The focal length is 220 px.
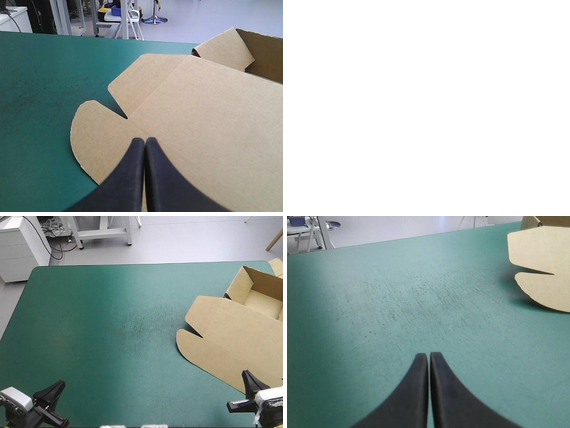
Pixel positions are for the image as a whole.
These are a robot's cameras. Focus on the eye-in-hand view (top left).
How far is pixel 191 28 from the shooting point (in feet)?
9.965

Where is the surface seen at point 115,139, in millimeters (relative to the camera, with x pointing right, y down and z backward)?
(-41, 70, -345)

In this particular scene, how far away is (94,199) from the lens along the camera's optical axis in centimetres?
6.6

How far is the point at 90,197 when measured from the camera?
67mm

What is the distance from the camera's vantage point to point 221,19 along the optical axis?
3.372 m

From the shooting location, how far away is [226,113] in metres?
0.324

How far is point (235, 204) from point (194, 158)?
69 mm

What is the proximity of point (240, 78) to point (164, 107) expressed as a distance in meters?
0.132

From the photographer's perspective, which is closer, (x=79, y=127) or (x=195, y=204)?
(x=195, y=204)

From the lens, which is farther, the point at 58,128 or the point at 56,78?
the point at 56,78

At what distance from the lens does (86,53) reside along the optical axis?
2.089 ft

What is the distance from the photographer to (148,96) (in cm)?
38.5

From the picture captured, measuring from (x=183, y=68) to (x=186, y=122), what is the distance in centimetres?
12.0

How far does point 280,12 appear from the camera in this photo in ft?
12.148

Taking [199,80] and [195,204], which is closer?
[195,204]

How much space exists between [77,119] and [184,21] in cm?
320.5

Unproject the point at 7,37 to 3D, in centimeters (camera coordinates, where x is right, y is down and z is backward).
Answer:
(-43.7, -19.0, -72.3)
